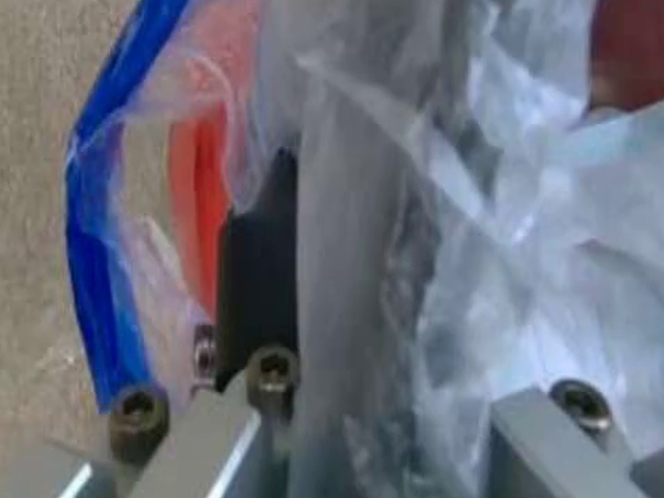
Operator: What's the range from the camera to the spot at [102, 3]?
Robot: Approx. 41.0 cm.
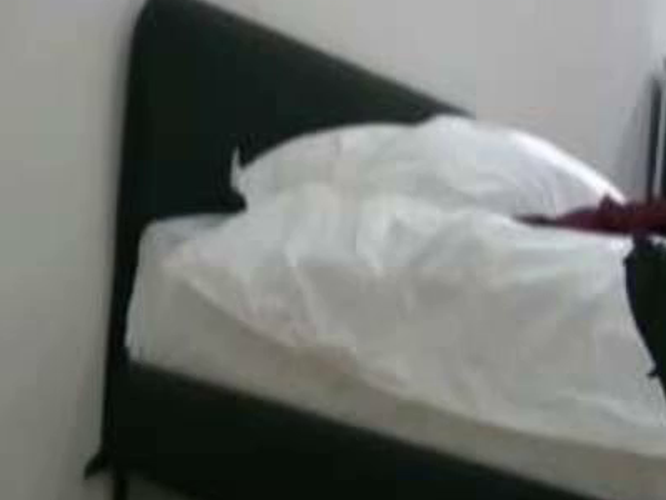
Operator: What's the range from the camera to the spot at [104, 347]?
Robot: Approx. 149.1 cm.
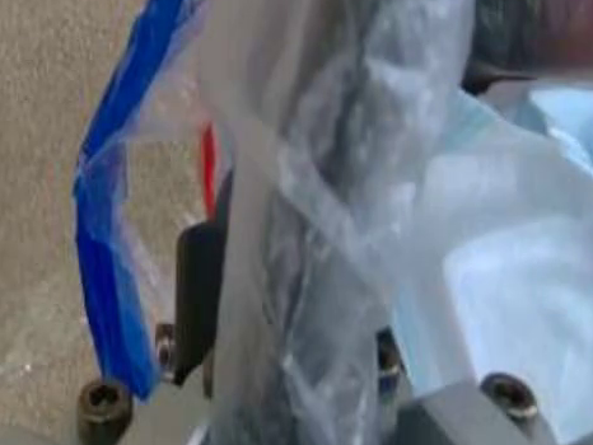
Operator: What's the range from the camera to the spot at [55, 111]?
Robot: Approx. 40.6 cm.
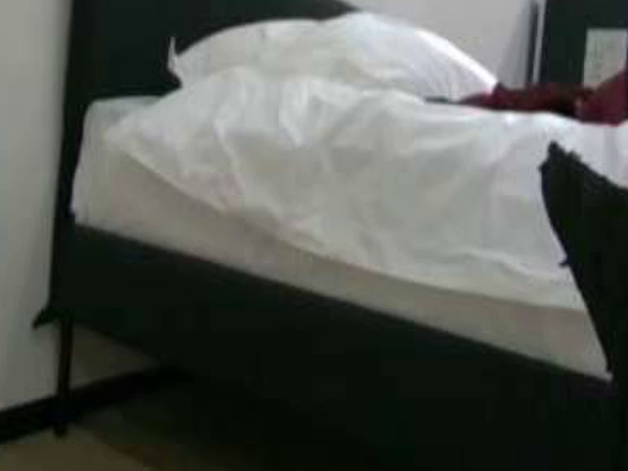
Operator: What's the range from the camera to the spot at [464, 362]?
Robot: Approx. 96.2 cm.
